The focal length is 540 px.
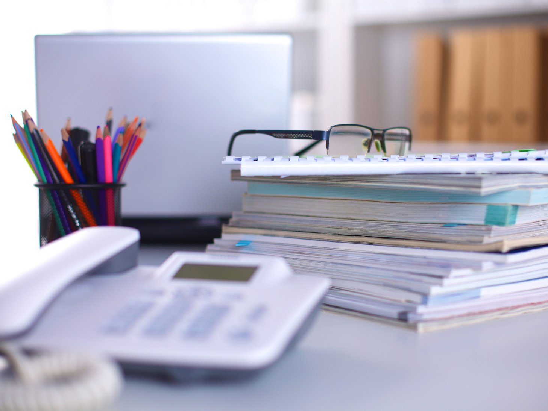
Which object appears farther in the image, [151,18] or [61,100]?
[151,18]

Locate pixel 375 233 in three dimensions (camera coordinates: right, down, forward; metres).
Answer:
(0.11, 0.03, 0.56)

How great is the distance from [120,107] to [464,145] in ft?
4.15

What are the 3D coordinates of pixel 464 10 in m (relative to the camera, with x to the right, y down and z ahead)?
(0.65, -0.66, 1.83)

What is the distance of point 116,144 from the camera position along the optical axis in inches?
26.3

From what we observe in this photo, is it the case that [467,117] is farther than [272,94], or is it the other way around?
[467,117]

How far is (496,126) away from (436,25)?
49 cm

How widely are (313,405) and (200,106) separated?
64 centimetres

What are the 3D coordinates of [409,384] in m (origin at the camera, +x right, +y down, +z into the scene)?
(0.09, 0.12, 0.37)

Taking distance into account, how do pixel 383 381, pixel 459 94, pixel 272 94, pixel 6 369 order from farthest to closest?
pixel 459 94, pixel 272 94, pixel 383 381, pixel 6 369

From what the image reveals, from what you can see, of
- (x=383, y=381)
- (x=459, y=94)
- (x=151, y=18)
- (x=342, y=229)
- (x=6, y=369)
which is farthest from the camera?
(x=151, y=18)

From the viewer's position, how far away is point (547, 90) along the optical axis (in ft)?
5.58

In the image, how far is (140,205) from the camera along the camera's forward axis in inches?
36.3

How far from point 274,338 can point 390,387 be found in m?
0.11

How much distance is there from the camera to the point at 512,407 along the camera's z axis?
340 mm

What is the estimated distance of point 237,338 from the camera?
1.03 feet

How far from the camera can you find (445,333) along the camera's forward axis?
0.47 meters

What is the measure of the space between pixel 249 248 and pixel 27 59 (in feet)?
5.97

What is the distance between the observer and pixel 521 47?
1669mm

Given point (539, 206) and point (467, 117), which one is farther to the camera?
point (467, 117)

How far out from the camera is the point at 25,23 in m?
2.10

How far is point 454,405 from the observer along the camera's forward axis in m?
0.34

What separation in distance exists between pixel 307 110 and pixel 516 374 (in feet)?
5.82
